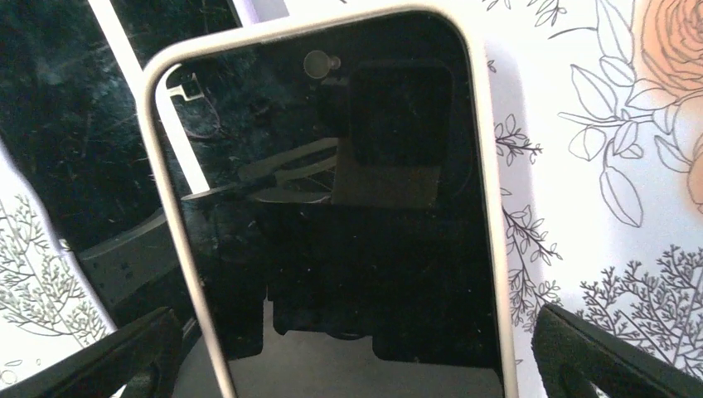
Could you tell me the side and height adjustment to line the gripper up with the cream phone case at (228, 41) (mm)? Roughly is fine.
=> Left by 28mm, up by 70mm.
distance from camera to the cream phone case (mm)? Roughly is fine.
=> About 72mm.
